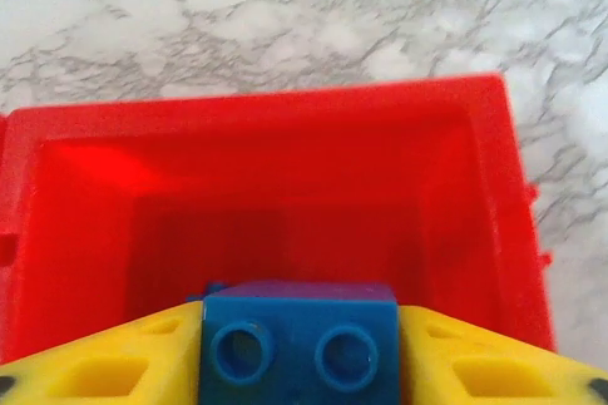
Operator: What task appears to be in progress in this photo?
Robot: Placing a brick into, or lifting it out of, a bin
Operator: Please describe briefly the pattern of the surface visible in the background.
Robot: White and grey marble-like veining
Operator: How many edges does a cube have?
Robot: Twelve edges
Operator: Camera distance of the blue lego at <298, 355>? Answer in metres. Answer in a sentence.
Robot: Its depth is about 0.078m.
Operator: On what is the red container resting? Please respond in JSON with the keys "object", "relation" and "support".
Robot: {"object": "red container", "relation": "on", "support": "marble-patterned surface"}
